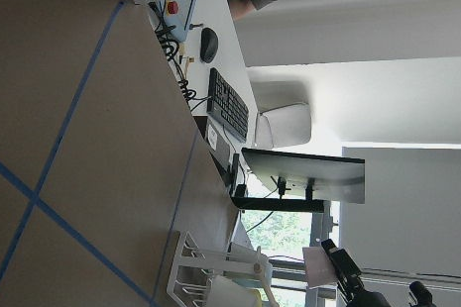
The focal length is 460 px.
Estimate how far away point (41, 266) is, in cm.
55.0
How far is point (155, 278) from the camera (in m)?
0.843
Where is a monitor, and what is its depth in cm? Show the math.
Location: (323, 177)
Edge pixels: (253, 171), (363, 182)
Span in the image = √((363 - 253)² + (182 - 171)²) = 111 px
Actual span ≈ 31.0 cm
Depth = focal length · actual span / span in the image = 460 · 31.0 / 111 = 128.5 cm
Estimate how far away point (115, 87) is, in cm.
70.3
